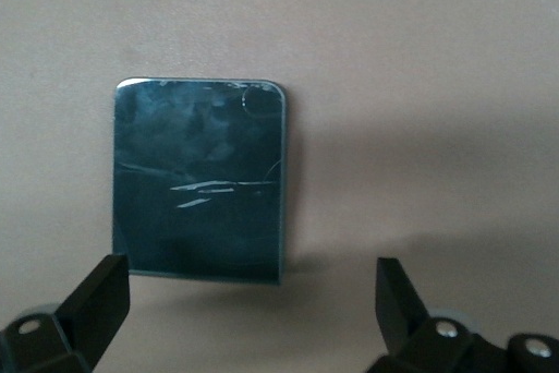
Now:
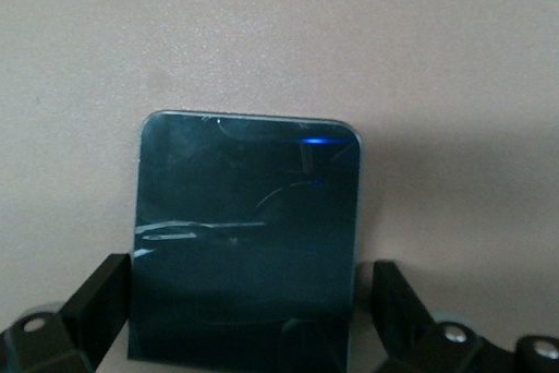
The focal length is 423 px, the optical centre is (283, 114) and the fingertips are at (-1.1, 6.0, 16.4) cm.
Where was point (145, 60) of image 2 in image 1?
[117, 39]
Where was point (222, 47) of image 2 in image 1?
[178, 26]
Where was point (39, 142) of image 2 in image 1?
[34, 109]
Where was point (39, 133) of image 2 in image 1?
[34, 102]
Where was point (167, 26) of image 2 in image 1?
[133, 11]
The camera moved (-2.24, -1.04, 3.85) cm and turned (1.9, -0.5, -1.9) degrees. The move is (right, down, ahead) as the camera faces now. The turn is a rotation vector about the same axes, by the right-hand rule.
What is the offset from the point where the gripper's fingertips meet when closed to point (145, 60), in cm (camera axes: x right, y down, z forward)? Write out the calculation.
Same point in image 1: (117, 39)
Lens distortion: small
With the camera's turn undone = (117, 39) rotated by (-1.9, 0.5, 1.9) degrees = (124, 48)
Parallax in x = 124 − 145 = -21 px
Pixels from centre = 124 − 283 = -159 px
Depth = (focal length × move right − pixels from centre × move ahead) ÷ parallax = (423 × (-2.24) − (-159) × 3.85) ÷ (-21) = (-947.52 − (-612.15)) ÷ (-21) = -335.37 ÷ (-21) = 16.0 cm
Right of the camera = (x − centre x) × depth ÷ focal length = (145 − 283) × 16.0 ÷ 423 = -5.2 cm
Down from the camera = (y − centre y) × depth ÷ focal length = (60 − 114) × 16.0 ÷ 423 = -2.0 cm
From the fingertips = (right, down, depth) − fingertips = (-5.2, -2.0, 16.0) − (-1.1, 6.0, 16.4) = (-4.1, -8.0, -0.4) cm
Would the fingertips close on that exact spot? no
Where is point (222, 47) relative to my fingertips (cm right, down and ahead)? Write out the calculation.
Same point in image 1: (178, 26)
Lens distortion: small
With the camera's turn undone = (178, 26) rotated by (-1.9, 0.5, 1.9) degrees = (185, 37)
Parallax in x = 185 − 222 = -37 px
Pixels from centre = 185 − 283 = -98 px
Depth = (focal length × move right − pixels from centre × move ahead) ÷ parallax = (423 × (-2.24) − (-98) × 3.85) ÷ (-37) = (-947.52 − (-377.3)) ÷ (-37) = -570.22 ÷ (-37) = 15.4 cm
Right of the camera = (x − centre x) × depth ÷ focal length = (222 − 283) × 15.4 ÷ 423 = -2.2 cm
Down from the camera = (y − centre y) × depth ÷ focal length = (47 − 114) × 15.4 ÷ 423 = -2.4 cm
From the fingertips = (right, down, depth) − fingertips = (-2.2, -2.4, 15.4) − (-1.1, 6.0, 16.4) = (-1.1, -8.4, -1.0) cm
Would the fingertips close on that exact spot? no
